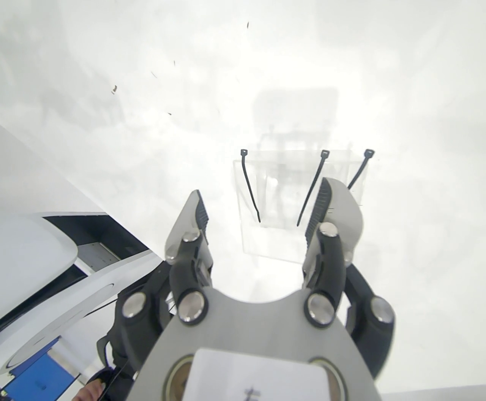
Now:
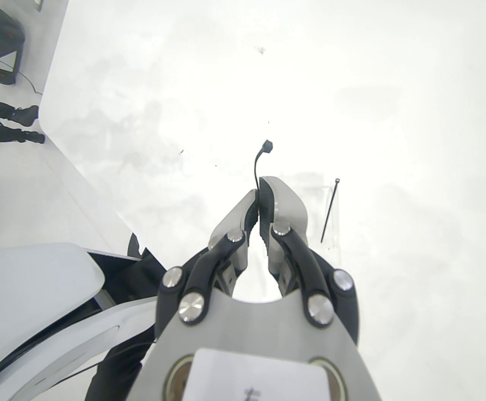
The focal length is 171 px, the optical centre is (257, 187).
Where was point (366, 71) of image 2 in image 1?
out of view
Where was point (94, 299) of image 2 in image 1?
[75, 266]
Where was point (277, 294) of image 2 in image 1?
[265, 274]
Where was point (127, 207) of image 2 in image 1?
[73, 171]
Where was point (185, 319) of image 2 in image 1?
on the gripper
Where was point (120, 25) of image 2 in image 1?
out of view
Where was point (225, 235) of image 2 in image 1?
moved
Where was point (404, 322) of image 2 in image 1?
[407, 311]
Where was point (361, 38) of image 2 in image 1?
out of view
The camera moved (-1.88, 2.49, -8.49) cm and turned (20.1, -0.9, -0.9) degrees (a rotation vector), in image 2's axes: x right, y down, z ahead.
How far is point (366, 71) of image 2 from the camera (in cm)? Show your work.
Match in image 1: out of view, so can't triangulate
Depth by eye: about 21.4 cm
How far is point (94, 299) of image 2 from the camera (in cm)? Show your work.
Match in image 1: (75, 266)
Lens distortion: small
Corrected for the turn = (75, 266) rotated by (-20.1, 0.9, 0.9) degrees = (30, 350)
Shift in x = 30 - 94 = -64 px
Pixels from centre = 30 - 257 = -227 px
Depth = (focal length * move right - pixels from centre * move ahead) / shift = (171 * (-1.88) - (-227) * (-8.49)) / (-64) = (-321.48 - 1927.23) / (-64) = -2248.71 / (-64) = 35.1 cm
